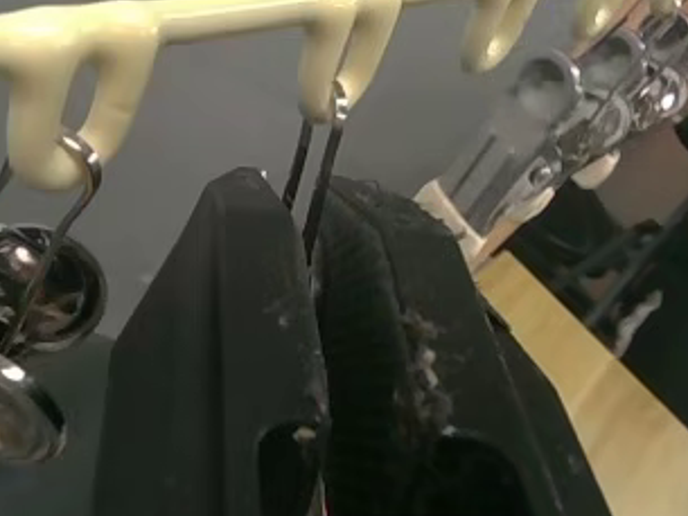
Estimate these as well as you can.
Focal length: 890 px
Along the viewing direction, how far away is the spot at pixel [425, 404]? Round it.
Depth: 0.07 meters.

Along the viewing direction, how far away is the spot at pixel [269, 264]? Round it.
Depth: 0.08 meters.

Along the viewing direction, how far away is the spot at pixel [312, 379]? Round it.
Depth: 0.07 meters.

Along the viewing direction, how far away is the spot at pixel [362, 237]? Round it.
Depth: 0.08 meters.

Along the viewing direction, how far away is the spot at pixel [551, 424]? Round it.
Depth: 0.07 meters.

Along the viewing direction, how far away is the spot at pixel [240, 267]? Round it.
Depth: 0.08 meters.

